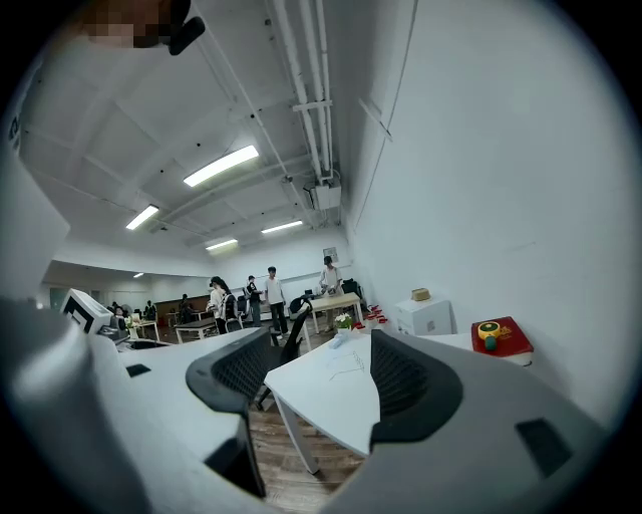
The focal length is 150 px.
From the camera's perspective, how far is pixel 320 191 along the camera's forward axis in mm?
2945

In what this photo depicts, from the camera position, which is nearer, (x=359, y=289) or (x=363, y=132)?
(x=363, y=132)

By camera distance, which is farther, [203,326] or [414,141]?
[203,326]

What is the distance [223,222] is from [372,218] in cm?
420.6

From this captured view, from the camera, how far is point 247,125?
179.2cm

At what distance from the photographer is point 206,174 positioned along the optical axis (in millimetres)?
1715

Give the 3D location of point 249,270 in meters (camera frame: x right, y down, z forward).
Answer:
(-2.611, 0.500, 5.314)

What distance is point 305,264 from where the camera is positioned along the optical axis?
5370 mm

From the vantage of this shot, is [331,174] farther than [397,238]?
Yes

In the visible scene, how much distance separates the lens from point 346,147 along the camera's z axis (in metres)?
2.129

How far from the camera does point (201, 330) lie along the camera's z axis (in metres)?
2.050

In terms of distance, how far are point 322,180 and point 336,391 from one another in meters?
2.903

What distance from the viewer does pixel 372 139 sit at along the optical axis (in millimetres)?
1257

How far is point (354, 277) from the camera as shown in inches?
208.92

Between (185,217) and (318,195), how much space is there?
3628 millimetres

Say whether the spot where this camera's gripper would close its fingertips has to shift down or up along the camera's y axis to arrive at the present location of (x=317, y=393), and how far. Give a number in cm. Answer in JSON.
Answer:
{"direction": "down", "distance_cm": 40.9}

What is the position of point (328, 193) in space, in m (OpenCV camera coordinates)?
(0.179, -1.339, 3.050)

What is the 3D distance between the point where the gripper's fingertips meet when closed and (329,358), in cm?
72.7

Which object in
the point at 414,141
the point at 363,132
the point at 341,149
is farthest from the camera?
the point at 341,149

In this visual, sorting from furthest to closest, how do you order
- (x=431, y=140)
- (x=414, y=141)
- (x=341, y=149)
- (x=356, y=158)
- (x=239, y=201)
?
(x=239, y=201), (x=341, y=149), (x=356, y=158), (x=414, y=141), (x=431, y=140)

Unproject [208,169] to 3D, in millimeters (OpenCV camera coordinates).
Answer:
(-1548, -1218, 1655)

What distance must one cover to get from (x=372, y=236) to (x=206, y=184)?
11.282 ft

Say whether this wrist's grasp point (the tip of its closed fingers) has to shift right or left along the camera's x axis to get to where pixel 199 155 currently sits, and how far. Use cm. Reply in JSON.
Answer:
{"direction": "left", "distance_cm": 209.7}

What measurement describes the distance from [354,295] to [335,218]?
309.6cm

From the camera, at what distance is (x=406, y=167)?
0.925m

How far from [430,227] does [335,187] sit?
2.392 metres

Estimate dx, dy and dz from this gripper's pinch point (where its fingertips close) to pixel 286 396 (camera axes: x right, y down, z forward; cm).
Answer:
(-11.0, 43.0, 30.7)
